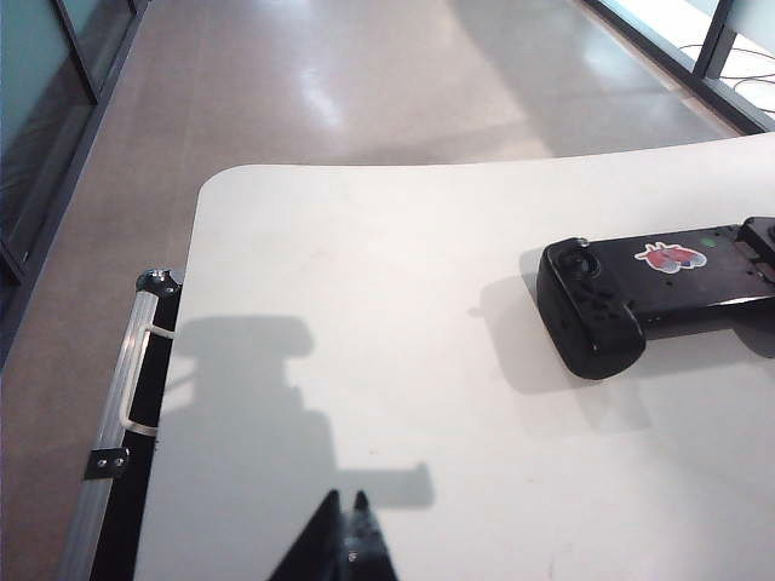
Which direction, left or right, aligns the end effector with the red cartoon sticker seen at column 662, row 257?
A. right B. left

A

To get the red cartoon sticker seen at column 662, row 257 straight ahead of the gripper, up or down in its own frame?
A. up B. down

B

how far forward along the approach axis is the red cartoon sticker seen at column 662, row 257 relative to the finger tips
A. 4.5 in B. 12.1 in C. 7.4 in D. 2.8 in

B

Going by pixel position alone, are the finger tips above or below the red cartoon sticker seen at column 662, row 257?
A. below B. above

A

